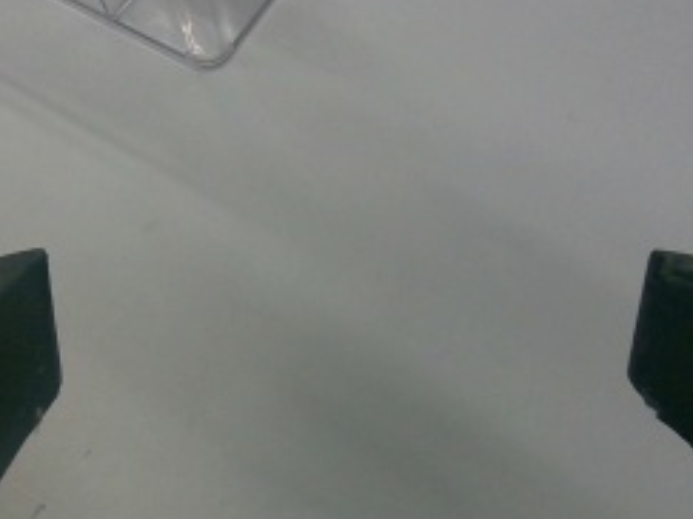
the depth at the spot at (648, 149), in millimeters? Reply in plain English. -> 196 mm or so.
Guess how far the spot at (243, 309) is from the lens. [millimeters] Reply in plain English. -> Roughly 175 mm from the viewpoint.
What distance separates the spot at (685, 392) from the spot at (69, 374), in millimeters? Reply in plain English. -> They're about 146 mm apart.
Please tell me the depth of the spot at (426, 195) as seen from the camera. [millimeters] Reply in plain English. -> Somewhere near 189 mm.
The spot at (286, 203) further away than the spot at (685, 392)? Answer yes or no. -> Yes
Please tell me the depth of the spot at (240, 400) as seen from the camera. [millimeters] Reply in plain English. -> It's 167 mm away.
So how far away from us is the spot at (69, 374) in this picture, in millimeters? Reply in plain English. -> Estimated at 167 mm.
